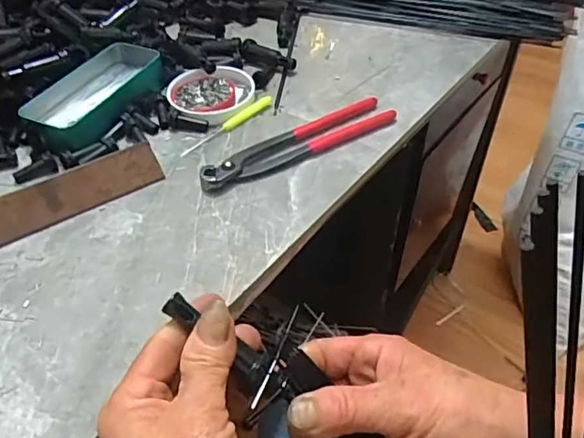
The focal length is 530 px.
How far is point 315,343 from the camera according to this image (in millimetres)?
306

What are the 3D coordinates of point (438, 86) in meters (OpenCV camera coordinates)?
(0.159, -0.144, 0.574)

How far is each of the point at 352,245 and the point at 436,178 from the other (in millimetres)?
542

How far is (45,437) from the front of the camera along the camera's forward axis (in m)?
0.308

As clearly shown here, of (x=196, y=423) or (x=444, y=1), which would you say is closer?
(x=196, y=423)

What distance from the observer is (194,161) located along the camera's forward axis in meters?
0.486

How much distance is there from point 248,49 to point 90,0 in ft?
0.756

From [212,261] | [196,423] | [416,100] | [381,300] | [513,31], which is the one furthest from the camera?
[381,300]

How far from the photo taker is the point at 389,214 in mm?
870

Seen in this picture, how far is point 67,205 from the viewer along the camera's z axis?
435mm

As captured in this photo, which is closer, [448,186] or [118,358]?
[118,358]

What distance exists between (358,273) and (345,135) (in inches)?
20.58

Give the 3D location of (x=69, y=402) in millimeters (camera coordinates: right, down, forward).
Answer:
(-137, 113, 322)

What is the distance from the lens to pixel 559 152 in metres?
1.082

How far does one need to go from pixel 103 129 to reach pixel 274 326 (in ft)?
2.566

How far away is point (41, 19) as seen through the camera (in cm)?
58.3

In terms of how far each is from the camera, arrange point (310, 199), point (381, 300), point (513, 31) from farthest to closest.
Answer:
point (381, 300)
point (513, 31)
point (310, 199)

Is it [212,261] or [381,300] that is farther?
[381,300]

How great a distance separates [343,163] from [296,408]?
0.264 m

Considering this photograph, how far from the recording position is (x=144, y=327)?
1.178 ft

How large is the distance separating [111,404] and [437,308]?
117.7cm

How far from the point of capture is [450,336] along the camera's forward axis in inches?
51.06

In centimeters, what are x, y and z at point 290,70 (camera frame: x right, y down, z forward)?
(-0.2, -16.5, 58.3)
